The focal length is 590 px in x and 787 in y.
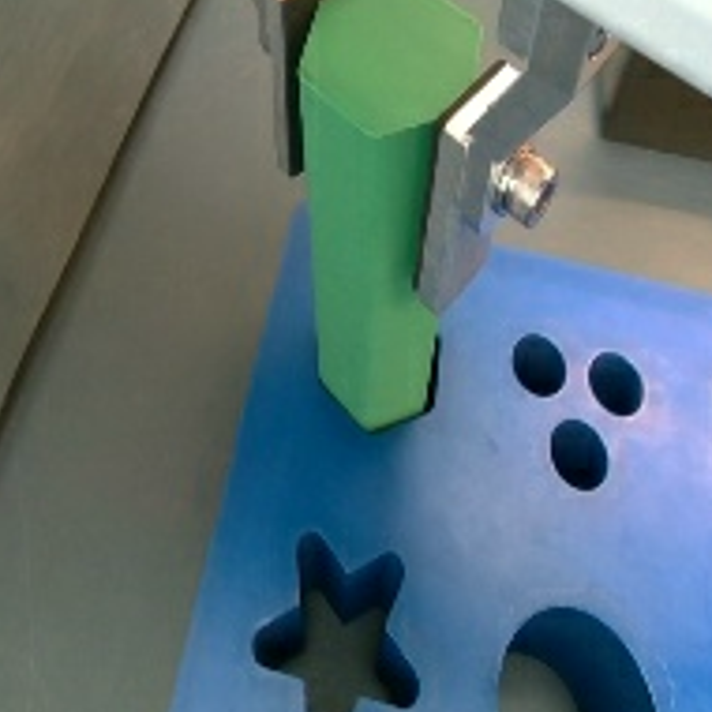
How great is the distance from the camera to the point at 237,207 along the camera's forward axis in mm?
296

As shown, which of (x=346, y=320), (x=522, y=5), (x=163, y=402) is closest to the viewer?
(x=522, y=5)

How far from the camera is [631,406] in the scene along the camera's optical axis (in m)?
0.215

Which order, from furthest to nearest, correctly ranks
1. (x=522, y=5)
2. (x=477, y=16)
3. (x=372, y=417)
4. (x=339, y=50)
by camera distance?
(x=477, y=16), (x=372, y=417), (x=339, y=50), (x=522, y=5)

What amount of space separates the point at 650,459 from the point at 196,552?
0.538ft

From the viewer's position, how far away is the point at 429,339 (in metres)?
0.178

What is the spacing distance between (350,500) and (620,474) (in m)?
0.088

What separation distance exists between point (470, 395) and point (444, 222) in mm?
83

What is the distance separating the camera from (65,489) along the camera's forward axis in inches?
9.21

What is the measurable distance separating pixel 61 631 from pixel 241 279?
13.3cm

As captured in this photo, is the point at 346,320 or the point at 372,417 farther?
the point at 372,417

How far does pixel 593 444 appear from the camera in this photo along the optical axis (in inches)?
7.94

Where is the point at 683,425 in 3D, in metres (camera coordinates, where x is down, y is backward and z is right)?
(0.017, -0.202, 0.111)

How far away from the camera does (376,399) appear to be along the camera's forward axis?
18.5cm

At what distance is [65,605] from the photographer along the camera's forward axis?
21.7cm

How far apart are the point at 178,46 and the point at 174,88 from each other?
2.9cm

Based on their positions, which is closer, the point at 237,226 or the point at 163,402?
the point at 163,402

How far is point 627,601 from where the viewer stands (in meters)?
0.178

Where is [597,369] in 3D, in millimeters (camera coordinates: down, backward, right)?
(3, -215, 88)

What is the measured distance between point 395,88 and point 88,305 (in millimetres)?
198

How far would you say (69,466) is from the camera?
0.238 metres

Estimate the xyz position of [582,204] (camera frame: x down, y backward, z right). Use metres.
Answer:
(-0.060, -0.307, 0.118)

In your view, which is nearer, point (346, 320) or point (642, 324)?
point (346, 320)
